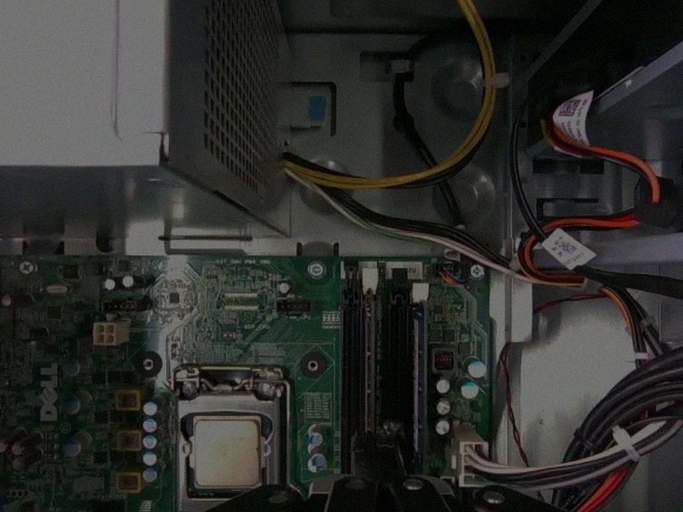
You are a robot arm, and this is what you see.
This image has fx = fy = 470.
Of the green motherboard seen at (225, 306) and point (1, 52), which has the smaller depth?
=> point (1, 52)
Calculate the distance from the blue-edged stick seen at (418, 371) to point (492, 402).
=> 0.044 metres
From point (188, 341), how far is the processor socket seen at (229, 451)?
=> 0.052 metres
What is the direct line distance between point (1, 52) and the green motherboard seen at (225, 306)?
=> 0.150 metres
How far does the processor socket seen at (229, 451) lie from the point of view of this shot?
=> 0.202 metres
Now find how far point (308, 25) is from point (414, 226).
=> 0.107 metres
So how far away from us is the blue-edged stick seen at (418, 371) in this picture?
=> 0.197 metres
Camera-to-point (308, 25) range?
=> 0.220 metres
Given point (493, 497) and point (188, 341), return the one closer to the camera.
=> point (493, 497)
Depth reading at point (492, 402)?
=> 0.213 metres
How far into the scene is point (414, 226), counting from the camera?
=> 0.209 metres
